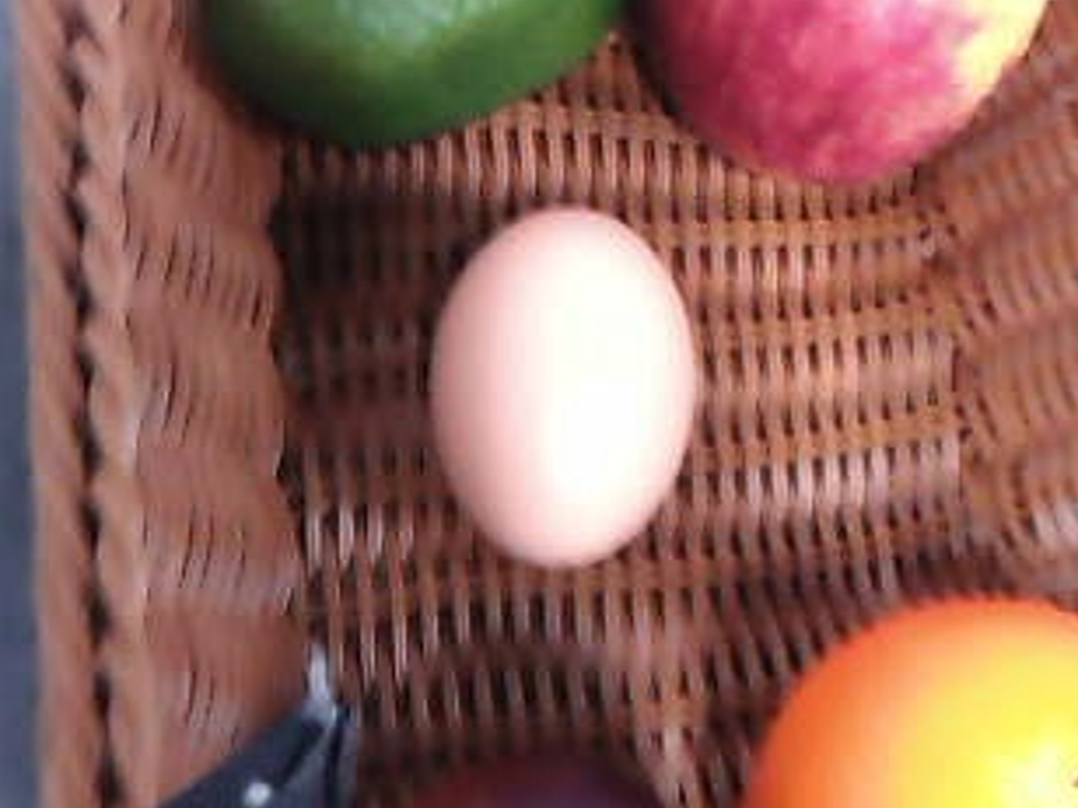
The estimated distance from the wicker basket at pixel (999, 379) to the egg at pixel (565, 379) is 10 cm.
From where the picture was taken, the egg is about 25 cm away.
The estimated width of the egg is 4 cm.
